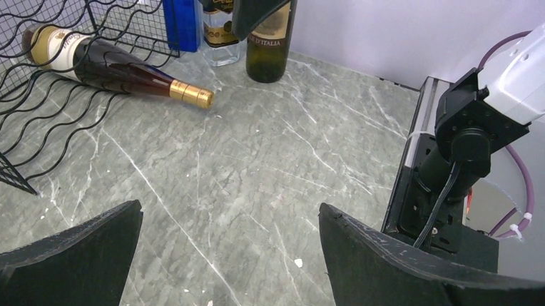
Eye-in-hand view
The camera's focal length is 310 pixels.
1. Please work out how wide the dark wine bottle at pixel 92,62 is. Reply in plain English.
The true width of the dark wine bottle at pixel 92,62 is 6.7 cm.
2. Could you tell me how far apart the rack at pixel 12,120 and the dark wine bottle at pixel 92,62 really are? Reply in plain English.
Taking depth into account, the rack at pixel 12,120 and the dark wine bottle at pixel 92,62 are 15.0 cm apart.
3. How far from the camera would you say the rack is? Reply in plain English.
The rack is at a depth of 46.4 cm.
